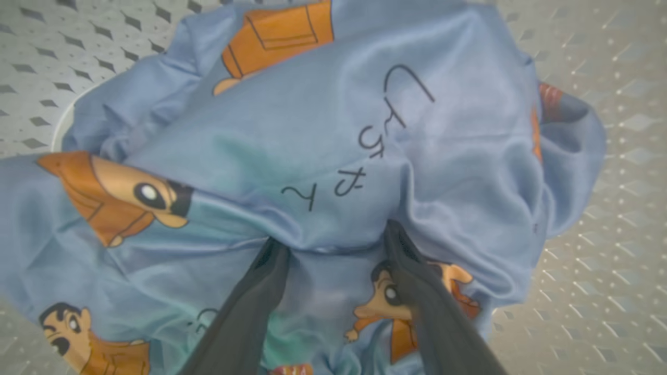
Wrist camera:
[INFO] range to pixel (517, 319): 0.156 meters
